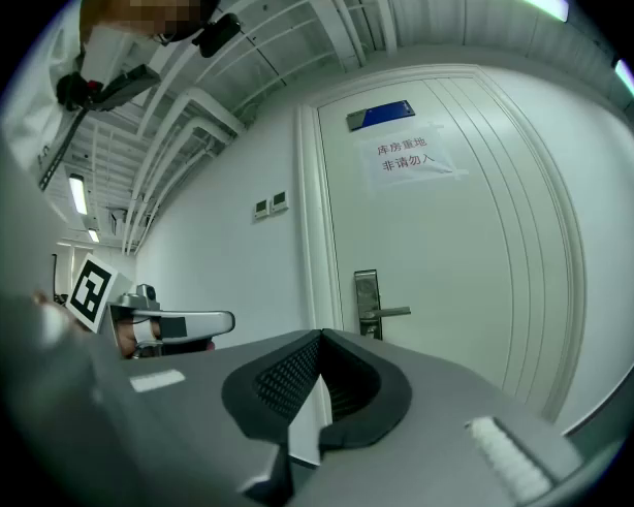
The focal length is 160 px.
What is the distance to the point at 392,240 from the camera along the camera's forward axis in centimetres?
45.0

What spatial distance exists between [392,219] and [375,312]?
291 mm

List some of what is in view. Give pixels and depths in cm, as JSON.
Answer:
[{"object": "lock plate", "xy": [368, 302], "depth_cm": 45.7}, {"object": "lever handle", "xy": [392, 312], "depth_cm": 38.6}]

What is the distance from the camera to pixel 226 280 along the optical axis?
2.579ft

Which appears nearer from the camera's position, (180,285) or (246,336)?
(246,336)

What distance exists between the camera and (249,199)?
30.01 inches

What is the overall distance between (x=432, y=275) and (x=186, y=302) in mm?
1578

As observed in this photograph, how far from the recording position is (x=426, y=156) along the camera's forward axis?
0.41 metres

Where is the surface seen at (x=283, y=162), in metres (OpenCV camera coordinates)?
(-0.163, -0.437, 0.682)

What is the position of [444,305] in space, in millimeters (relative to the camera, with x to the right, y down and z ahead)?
(365, 149, 358)

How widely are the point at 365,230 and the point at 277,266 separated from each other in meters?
0.37

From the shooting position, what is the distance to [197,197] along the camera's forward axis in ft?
3.62

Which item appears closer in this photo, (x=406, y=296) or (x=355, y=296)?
(x=406, y=296)

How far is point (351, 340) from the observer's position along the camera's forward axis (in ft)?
0.29

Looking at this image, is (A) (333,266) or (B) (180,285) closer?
(A) (333,266)

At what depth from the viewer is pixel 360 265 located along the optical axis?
1.603 ft

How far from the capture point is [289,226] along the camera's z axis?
0.62 meters

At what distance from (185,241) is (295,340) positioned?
153.9cm
